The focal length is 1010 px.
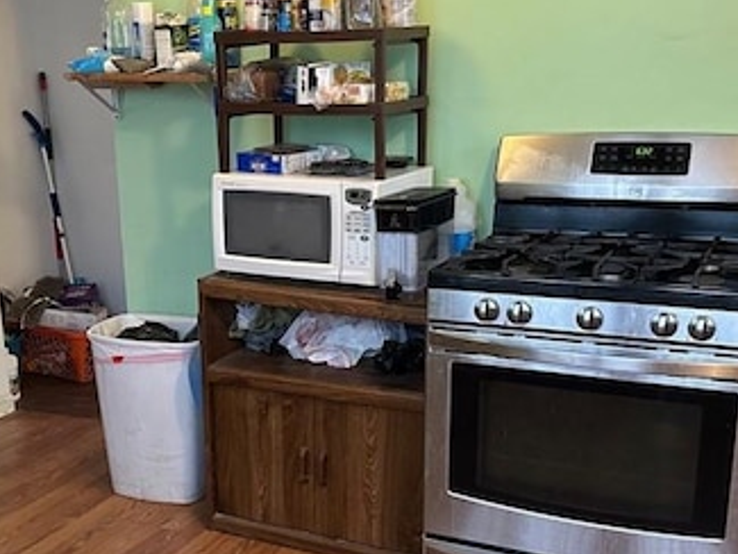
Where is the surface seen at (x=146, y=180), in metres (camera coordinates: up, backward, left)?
(0.34, -3.57, 0.79)

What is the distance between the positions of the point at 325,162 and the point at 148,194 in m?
0.82

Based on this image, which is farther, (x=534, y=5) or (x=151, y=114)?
(x=151, y=114)

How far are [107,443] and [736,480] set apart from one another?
1.98m

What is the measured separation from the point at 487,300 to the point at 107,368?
54.5 inches

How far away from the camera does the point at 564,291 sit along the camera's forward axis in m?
2.31

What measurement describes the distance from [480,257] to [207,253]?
4.15 feet

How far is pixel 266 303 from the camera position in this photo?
9.40 feet

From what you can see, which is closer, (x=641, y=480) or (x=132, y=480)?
(x=641, y=480)

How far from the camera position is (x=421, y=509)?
9.06 ft

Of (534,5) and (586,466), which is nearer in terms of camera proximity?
(586,466)

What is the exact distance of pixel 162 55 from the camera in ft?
10.7

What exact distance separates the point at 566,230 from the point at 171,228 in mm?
1425

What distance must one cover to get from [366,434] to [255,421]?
1.20 ft

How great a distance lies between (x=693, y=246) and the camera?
2663 millimetres

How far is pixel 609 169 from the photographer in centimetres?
282

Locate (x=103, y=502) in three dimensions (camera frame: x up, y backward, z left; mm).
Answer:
(-748, -3255, 881)

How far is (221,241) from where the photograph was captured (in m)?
2.95

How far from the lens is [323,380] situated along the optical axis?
2.83 meters

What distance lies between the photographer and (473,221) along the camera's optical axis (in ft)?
10.0

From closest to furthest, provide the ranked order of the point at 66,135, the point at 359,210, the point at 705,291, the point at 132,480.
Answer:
the point at 705,291
the point at 359,210
the point at 132,480
the point at 66,135

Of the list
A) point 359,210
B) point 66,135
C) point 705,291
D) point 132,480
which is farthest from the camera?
point 66,135

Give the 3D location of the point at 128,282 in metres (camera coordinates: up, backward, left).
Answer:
(-0.02, -3.69, 0.89)
